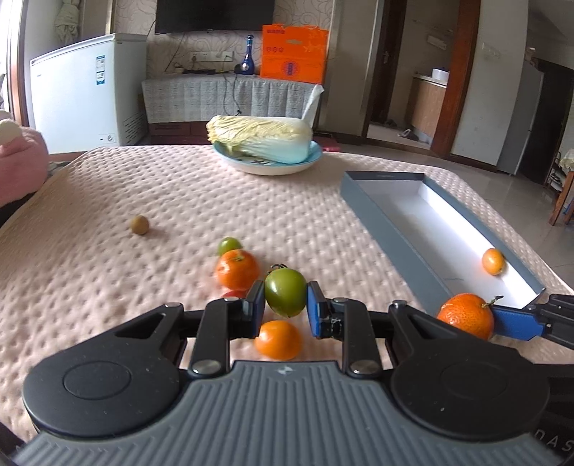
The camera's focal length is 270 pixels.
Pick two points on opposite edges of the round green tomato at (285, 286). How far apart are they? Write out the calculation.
True span ≈ 2.9 cm
Endpoints: (285, 266), (285, 317)
Apparent span = 317 - 266 = 51 px
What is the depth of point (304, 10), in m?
1.570
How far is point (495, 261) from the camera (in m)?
0.272
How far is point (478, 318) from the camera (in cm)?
11.1
